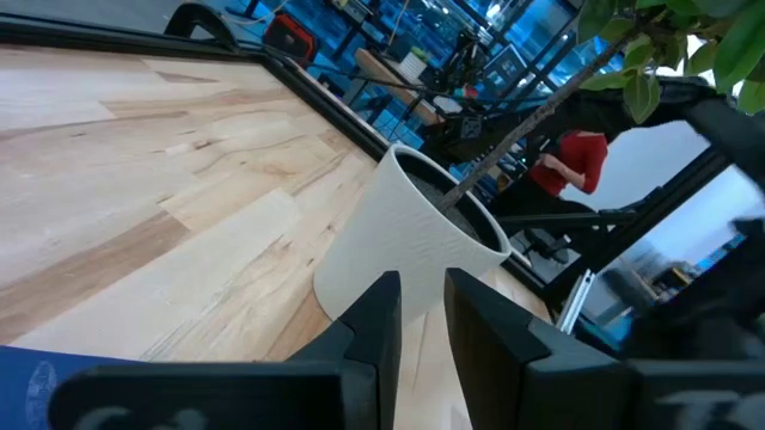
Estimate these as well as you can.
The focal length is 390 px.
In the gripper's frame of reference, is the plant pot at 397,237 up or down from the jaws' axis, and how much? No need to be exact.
0.05m down
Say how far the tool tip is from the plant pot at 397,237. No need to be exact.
0.17m
